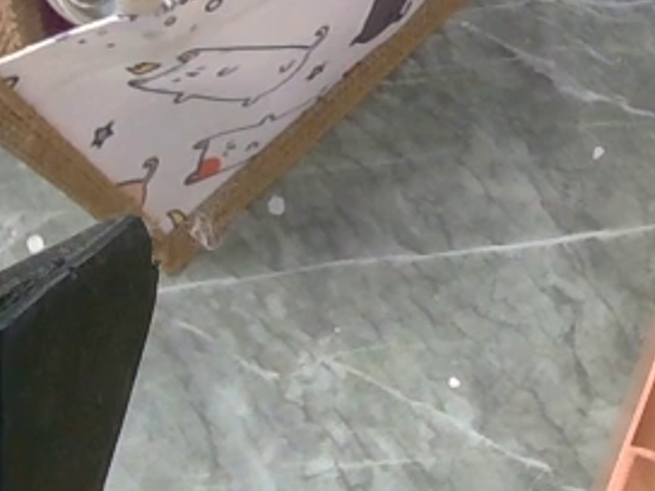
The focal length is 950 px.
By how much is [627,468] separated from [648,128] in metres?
0.141

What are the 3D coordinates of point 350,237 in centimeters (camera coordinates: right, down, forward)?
(1.0, -0.4, 37.9)

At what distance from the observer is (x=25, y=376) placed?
4.34 inches

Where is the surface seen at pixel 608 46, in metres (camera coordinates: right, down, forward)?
(0.118, -0.083, 0.384)

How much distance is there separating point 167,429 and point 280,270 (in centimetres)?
7.0

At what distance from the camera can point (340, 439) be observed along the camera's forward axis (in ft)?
1.186

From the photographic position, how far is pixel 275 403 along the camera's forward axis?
0.368 meters

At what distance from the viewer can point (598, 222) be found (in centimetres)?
36.8

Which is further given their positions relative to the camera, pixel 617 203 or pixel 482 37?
pixel 482 37

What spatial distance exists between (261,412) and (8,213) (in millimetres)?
130

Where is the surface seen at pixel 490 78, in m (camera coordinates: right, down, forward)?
(0.068, -0.070, 0.387)

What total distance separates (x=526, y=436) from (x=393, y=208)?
10.1 centimetres

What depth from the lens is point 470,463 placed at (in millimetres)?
354

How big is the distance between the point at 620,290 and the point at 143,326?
253 mm

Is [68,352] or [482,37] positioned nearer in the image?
[68,352]

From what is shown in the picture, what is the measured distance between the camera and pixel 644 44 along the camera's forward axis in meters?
0.382

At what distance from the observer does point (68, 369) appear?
122 mm

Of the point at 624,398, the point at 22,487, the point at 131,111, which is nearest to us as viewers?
the point at 22,487

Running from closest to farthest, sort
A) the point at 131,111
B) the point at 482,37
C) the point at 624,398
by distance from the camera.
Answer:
the point at 131,111, the point at 624,398, the point at 482,37

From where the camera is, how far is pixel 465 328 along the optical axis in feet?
1.196

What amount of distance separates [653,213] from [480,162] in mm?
72

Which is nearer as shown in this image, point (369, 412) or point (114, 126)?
point (114, 126)

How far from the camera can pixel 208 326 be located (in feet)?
1.238
